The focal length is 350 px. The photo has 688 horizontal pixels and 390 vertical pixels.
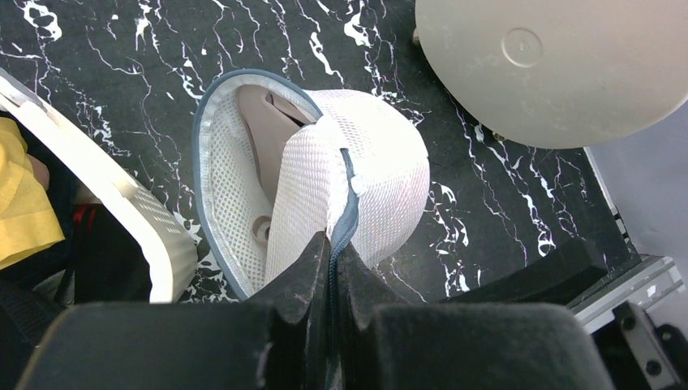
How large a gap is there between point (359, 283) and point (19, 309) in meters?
0.21

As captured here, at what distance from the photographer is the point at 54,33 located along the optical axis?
1.106 feet

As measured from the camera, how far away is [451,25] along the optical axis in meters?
0.34

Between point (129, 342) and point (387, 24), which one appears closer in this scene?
point (129, 342)

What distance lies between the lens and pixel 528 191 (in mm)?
445

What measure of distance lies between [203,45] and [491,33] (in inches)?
11.25

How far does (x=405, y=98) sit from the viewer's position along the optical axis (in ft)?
1.37

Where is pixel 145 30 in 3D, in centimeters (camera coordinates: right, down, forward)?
(-19.7, -17.2, 35.6)

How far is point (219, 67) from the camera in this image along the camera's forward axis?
1.215 ft

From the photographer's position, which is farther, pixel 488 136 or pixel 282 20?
pixel 488 136

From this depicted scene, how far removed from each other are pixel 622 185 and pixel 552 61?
30.8cm

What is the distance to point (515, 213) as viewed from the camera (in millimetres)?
438

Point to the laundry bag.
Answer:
(381,171)

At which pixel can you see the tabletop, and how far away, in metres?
(122, 49), 0.350 metres

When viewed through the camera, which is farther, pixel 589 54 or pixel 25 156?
pixel 589 54

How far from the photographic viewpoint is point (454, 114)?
1.410ft

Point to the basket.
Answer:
(158, 236)

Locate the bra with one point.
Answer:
(264, 130)

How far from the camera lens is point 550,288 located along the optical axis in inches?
6.42

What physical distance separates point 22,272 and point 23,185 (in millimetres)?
62

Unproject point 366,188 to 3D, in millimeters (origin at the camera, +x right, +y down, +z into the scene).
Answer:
(11, -4, 138)
